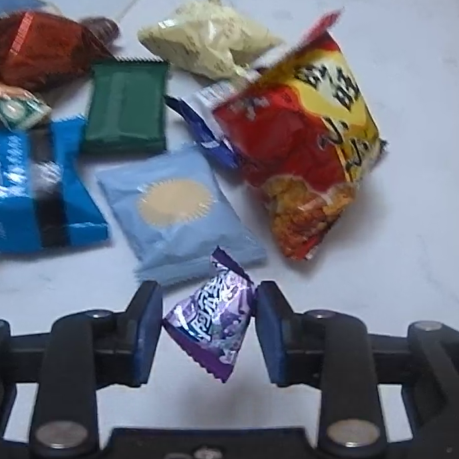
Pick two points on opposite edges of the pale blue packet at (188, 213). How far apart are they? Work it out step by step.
Real size ~ 5.0 cm
Endpoints: (127, 238), (226, 198)
Size in the image = sqrt((226 - 127)**2 + (238 - 198)**2) = 107 px
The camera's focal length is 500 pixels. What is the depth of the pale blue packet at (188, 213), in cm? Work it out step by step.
Depth = focal length * real size / size in the image = 500 * 5.0 / 107 = 23.4 cm
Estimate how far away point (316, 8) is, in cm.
40.6
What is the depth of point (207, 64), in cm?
30.5
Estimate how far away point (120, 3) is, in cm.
41.1
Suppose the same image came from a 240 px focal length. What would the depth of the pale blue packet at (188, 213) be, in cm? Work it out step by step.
Depth = focal length * real size / size in the image = 240 * 5.0 / 107 = 11.2 cm
